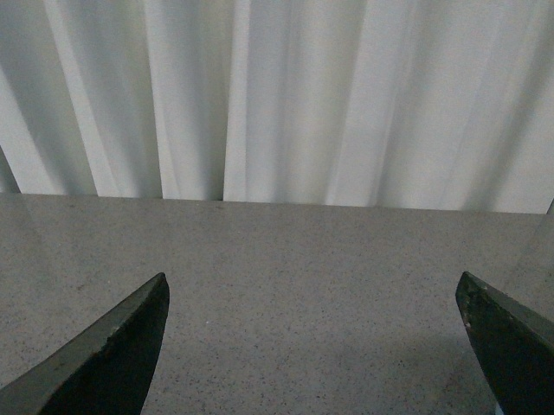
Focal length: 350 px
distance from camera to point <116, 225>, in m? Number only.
0.629
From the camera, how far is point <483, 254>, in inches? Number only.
22.5
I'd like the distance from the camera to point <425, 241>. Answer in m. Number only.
0.602
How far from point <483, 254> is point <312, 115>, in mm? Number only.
376
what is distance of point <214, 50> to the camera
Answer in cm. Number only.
58.9
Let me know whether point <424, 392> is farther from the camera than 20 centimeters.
yep
